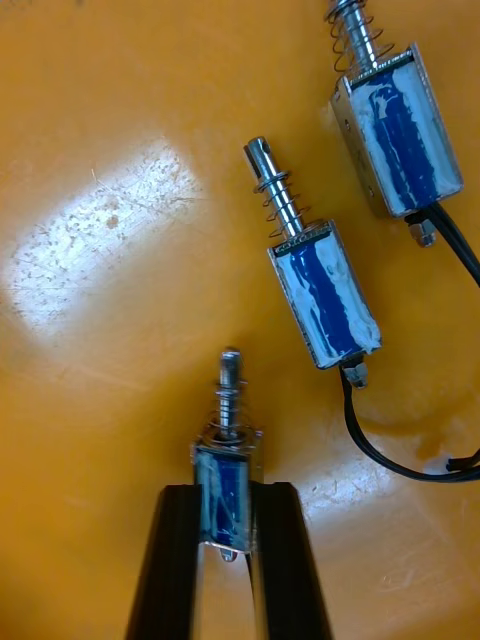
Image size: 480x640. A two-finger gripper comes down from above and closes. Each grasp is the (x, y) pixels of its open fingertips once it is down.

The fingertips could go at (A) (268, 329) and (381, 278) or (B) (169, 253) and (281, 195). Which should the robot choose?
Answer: A

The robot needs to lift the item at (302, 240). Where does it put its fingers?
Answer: [[165, 128], [423, 391]]

